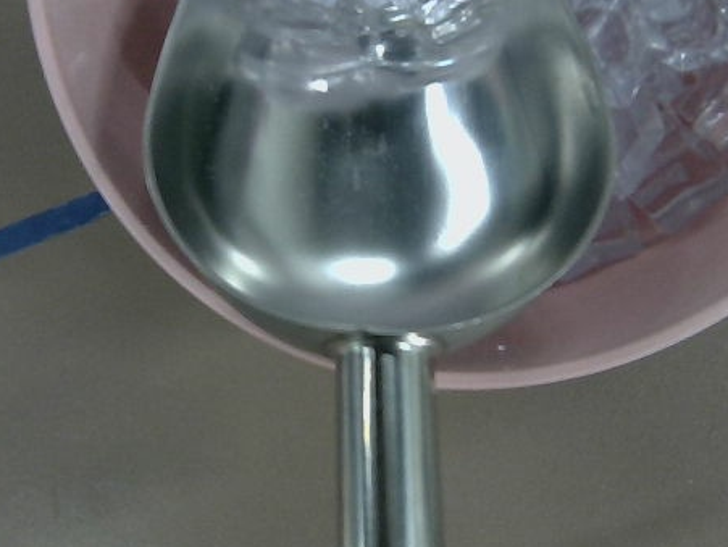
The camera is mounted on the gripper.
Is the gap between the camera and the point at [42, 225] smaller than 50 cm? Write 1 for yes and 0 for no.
1

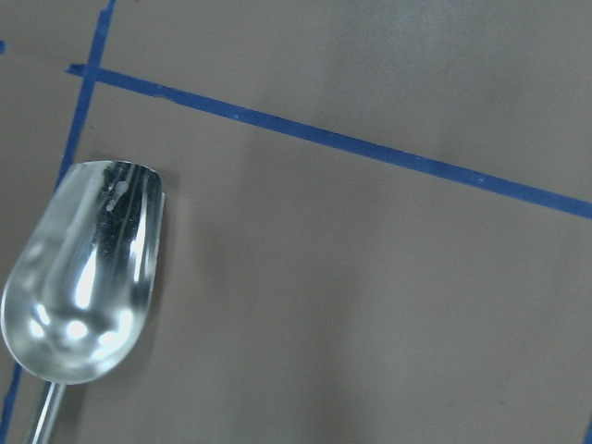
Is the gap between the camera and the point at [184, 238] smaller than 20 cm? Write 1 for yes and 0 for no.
0

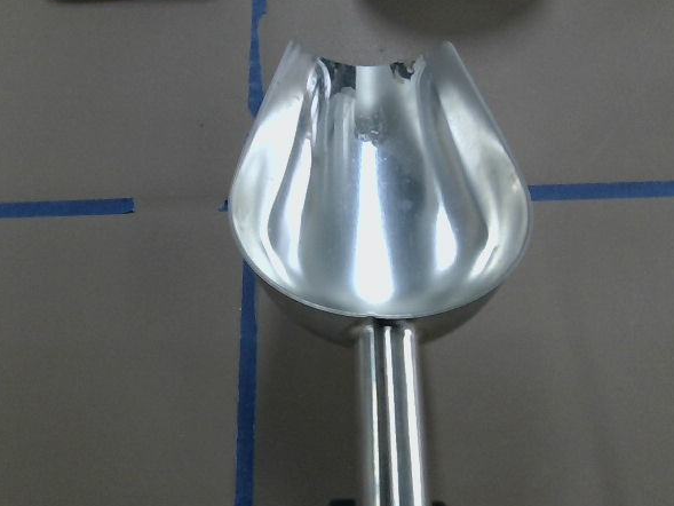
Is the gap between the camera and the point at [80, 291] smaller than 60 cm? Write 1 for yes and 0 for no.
1

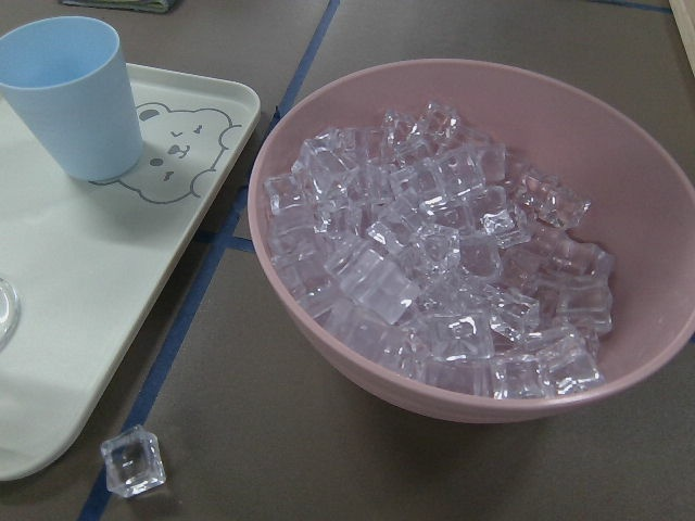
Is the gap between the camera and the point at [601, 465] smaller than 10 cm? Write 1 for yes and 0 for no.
0

